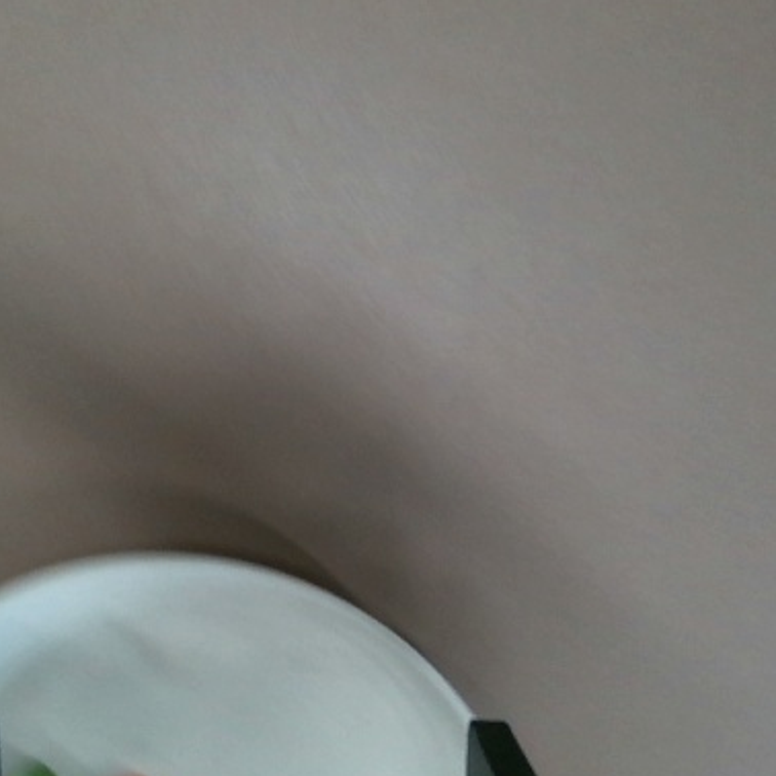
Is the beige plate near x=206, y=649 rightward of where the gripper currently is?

no

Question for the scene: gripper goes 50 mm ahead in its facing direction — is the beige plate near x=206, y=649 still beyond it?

yes

